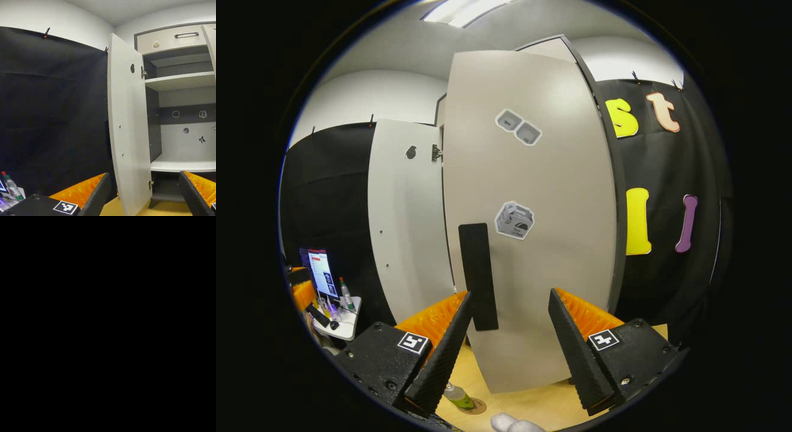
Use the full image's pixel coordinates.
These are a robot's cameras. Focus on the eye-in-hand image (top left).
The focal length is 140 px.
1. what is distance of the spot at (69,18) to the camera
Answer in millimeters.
1256 millimeters
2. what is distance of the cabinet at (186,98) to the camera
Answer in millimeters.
663 millimeters
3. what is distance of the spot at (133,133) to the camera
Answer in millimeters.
449 millimeters
